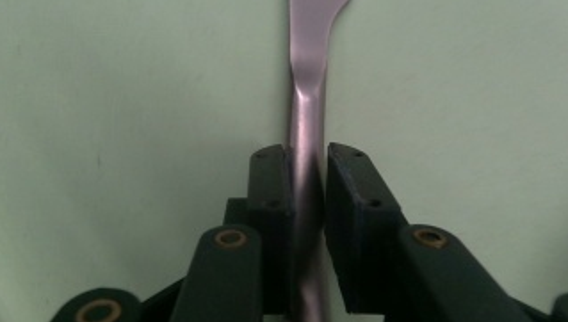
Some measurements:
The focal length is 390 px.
Q1. How far into the scene is the spot at pixel 29,86, counting from the camera, in cm? Tell me briefly.
A1. From where the picture was taken, the spot at pixel 29,86 is about 12.9 centimetres away.

Q2. How far into the scene is the spot at pixel 324,189, counting from the camera, in cm? Tell me briefly.
A2. From where the picture was taken, the spot at pixel 324,189 is about 9.7 centimetres away.

Q3. How far into the scene is the spot at pixel 47,161, counting from the camera, in cm? Tell me briefly.
A3. From where the picture was taken, the spot at pixel 47,161 is about 12.6 centimetres away.

Q4. How far into the scene is the spot at pixel 369,287, counting from the camera, in cm? Tell me briefly.
A4. From where the picture was taken, the spot at pixel 369,287 is about 7.6 centimetres away.

Q5. How far into the scene is the spot at pixel 177,274, counting from the camera, in cm? Tell me briefly.
A5. From where the picture was taken, the spot at pixel 177,274 is about 12.0 centimetres away.

